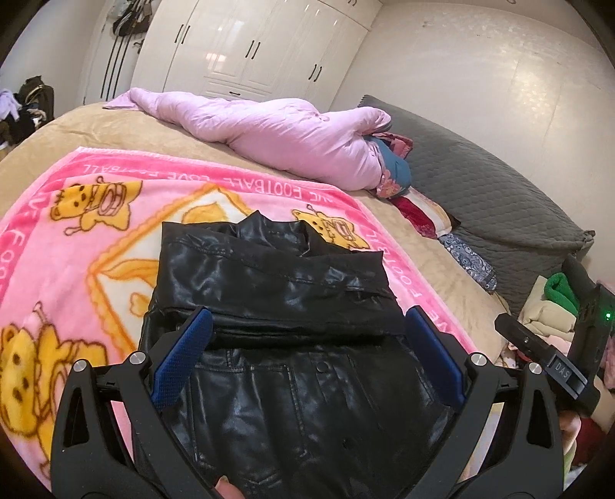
1. What depth would a depth sensor at the camera report for the spot at pixel (x=233, y=87)?
(A) 37.0 in (B) 79.9 in
(B) 79.9 in
2. Which is at a greater distance from the camera, the spot at pixel (x=200, y=182) or the spot at pixel (x=466, y=112)?
(A) the spot at pixel (x=200, y=182) (B) the spot at pixel (x=466, y=112)
(B) the spot at pixel (x=466, y=112)
3. Which is the more faraway one, the spot at pixel (x=344, y=71) or the spot at pixel (x=348, y=360)?
(A) the spot at pixel (x=348, y=360) (B) the spot at pixel (x=344, y=71)
(B) the spot at pixel (x=344, y=71)
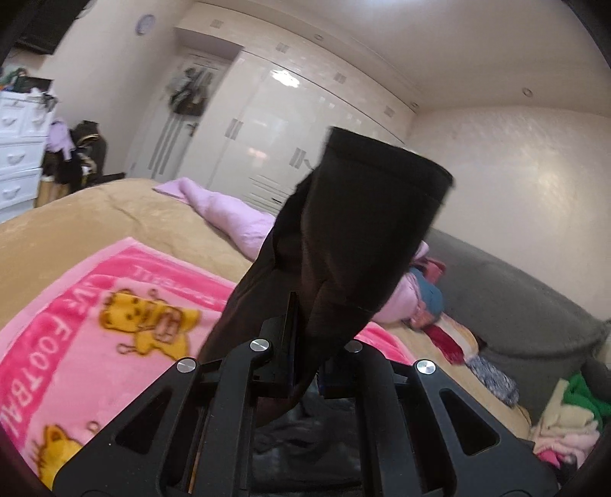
4. What depth would a depth sensor at the camera report for the spot at pixel (x=480, y=91)?
(A) 37.5 in (B) 23.9 in (C) 58.8 in
(C) 58.8 in
5. Which is at a greater distance from the camera, the spot at pixel (x=466, y=350) or the spot at pixel (x=355, y=304)?
(A) the spot at pixel (x=466, y=350) (B) the spot at pixel (x=355, y=304)
(A) the spot at pixel (x=466, y=350)
6. Which is the more faraway one, the spot at pixel (x=138, y=381) or the spot at pixel (x=496, y=175)?
(A) the spot at pixel (x=496, y=175) (B) the spot at pixel (x=138, y=381)
(A) the spot at pixel (x=496, y=175)
